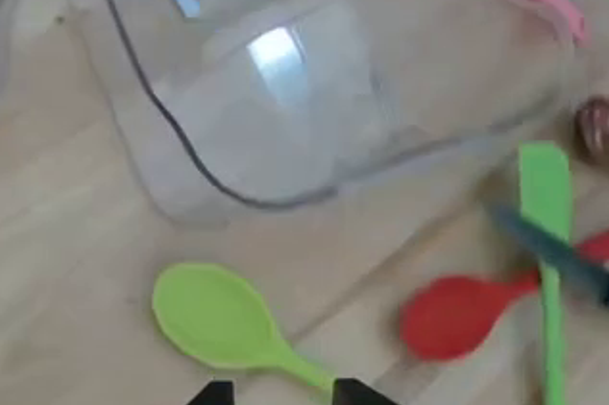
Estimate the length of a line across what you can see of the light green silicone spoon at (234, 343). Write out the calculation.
Real span ≈ 3.8 cm
Opposite edges: (211, 367), (268, 310)
Span in the image = √((268 - 211)² + (367 - 310)²) = 81 px
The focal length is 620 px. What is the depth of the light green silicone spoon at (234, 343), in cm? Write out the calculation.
Depth = focal length · real span / span in the image = 620 · 3.8 / 81 = 29.1 cm
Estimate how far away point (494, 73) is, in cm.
35.9
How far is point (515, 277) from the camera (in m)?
0.349
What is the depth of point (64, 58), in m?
0.287
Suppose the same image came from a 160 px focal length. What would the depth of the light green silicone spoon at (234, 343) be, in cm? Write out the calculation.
Depth = focal length · real span / span in the image = 160 · 3.8 / 81 = 7.5 cm
